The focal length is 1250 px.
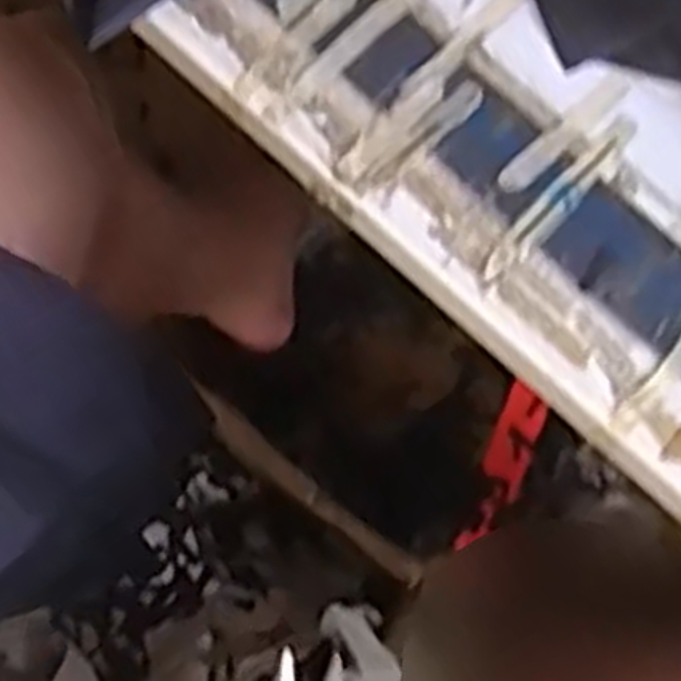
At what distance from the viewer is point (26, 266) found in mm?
576

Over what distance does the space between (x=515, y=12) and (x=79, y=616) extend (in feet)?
2.152

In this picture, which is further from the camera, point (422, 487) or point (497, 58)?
point (422, 487)

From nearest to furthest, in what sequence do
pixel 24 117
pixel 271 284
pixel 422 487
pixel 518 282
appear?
pixel 518 282 < pixel 24 117 < pixel 271 284 < pixel 422 487

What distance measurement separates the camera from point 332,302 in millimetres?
1031

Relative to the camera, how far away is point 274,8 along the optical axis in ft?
1.599

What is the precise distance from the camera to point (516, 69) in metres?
0.495

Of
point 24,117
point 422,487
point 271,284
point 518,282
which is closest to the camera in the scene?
point 518,282

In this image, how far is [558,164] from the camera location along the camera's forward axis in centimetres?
48.3

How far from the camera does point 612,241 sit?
0.478 metres

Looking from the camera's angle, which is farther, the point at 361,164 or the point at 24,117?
the point at 24,117

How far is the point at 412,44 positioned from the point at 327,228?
1.751 feet

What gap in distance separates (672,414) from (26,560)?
1.045 feet

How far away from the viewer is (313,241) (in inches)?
40.43

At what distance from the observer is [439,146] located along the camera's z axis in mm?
479

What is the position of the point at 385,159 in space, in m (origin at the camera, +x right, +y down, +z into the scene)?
(0.016, -0.068, 0.477)

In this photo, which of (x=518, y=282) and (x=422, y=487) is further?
(x=422, y=487)

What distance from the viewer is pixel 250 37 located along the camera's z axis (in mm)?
486

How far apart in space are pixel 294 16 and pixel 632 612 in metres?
0.678

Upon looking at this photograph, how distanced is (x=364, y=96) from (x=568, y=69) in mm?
80

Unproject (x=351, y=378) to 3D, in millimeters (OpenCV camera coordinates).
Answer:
(8, 32, 1031)

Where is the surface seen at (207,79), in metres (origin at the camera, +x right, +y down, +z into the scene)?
(-0.051, -0.100, 0.477)

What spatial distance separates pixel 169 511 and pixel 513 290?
58.8 cm
